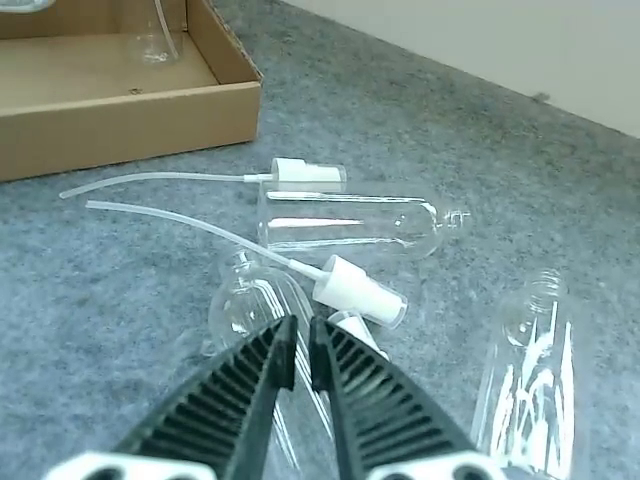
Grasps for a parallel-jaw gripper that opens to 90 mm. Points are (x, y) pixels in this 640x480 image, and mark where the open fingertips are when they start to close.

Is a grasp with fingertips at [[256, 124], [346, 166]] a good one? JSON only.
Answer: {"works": false, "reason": "misses"}

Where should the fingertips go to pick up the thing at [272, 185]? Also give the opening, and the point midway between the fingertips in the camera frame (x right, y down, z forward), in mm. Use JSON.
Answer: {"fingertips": [[219, 192], [367, 183]], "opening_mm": 89, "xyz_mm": [-20, -31, 263]}

